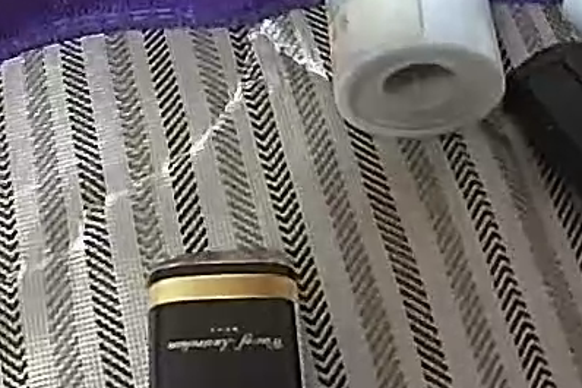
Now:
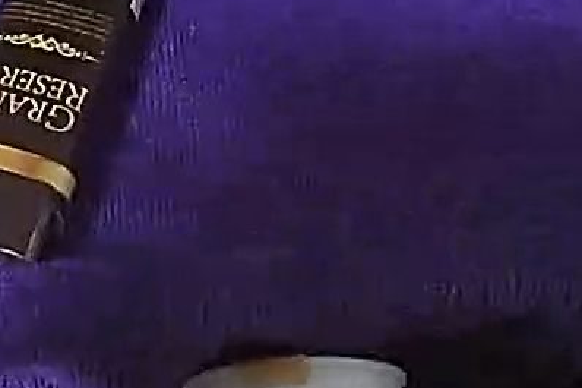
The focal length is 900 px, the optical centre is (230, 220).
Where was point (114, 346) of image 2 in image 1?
out of view
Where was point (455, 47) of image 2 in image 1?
out of view
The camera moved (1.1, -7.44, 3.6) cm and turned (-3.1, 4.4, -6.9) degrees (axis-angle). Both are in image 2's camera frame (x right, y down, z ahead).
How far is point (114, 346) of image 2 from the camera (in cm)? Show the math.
In image 1: out of view, so can't triangulate
Estimated depth ≈ 10.2 cm
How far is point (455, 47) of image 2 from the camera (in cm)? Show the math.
In image 1: out of view, so can't triangulate
Estimated depth ≈ 16.1 cm
